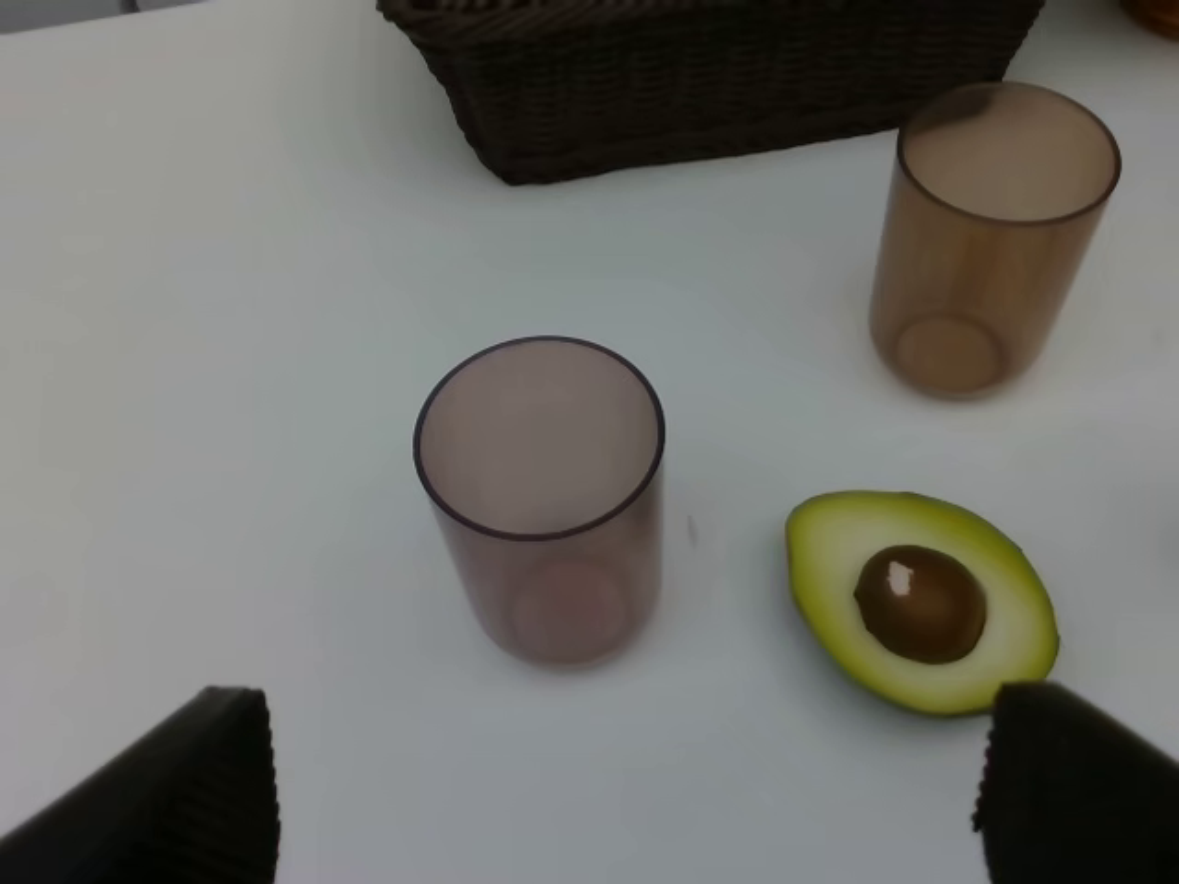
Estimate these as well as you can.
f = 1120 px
Prompt: I'm about to grab the avocado. How wide is it (centimetres)?
Response: The real width of the avocado is roughly 7.6 cm.

